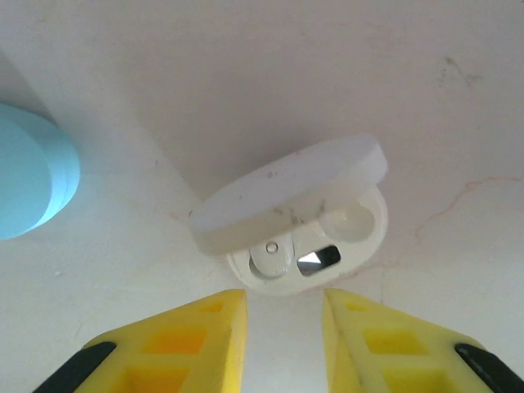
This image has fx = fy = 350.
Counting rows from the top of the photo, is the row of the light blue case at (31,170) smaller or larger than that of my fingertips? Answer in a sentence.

The row number is smaller for the light blue case at (31,170).

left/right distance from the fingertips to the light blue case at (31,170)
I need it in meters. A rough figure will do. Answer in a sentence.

The TCP must translate sideways to align with the light blue case at (31,170), by 0.08 meters to the left.

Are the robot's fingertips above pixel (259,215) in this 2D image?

No.

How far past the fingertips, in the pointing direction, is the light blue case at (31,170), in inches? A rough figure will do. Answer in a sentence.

For the fingertips to be even with the light blue case at (31,170), the arm must advance 1 inch.

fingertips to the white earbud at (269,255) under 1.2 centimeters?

no

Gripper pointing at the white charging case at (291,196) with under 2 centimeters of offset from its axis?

no

